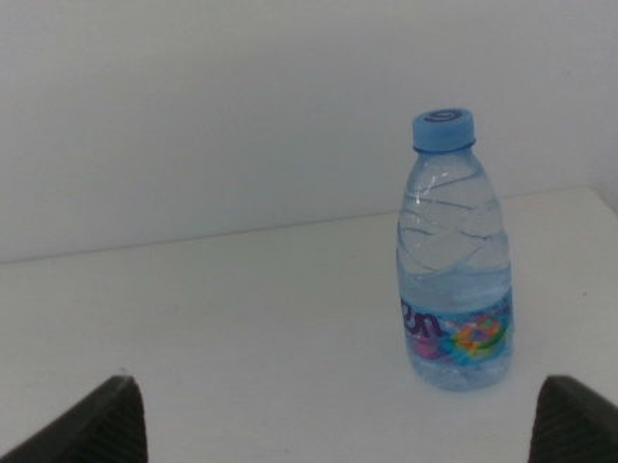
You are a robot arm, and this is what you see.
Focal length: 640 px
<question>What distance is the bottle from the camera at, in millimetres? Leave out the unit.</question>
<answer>335</answer>
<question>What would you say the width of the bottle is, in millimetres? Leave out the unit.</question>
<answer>59</answer>
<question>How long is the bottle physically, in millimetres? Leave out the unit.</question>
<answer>159</answer>
